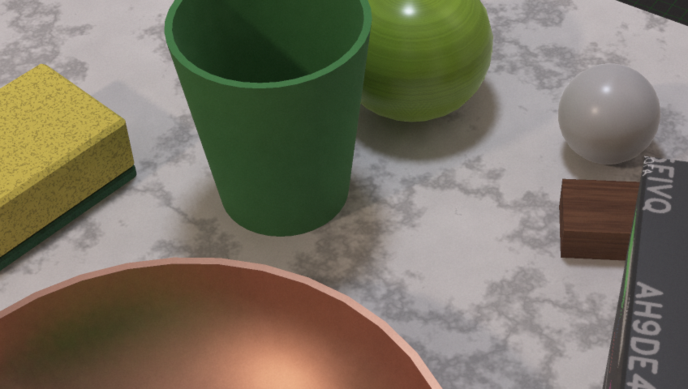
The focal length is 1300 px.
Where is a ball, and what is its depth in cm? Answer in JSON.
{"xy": [608, 113], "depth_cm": 53.1}
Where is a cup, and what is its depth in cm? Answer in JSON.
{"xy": [275, 126], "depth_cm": 48.1}
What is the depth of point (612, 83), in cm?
53.4
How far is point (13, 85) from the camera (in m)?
0.56
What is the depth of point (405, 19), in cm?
53.9
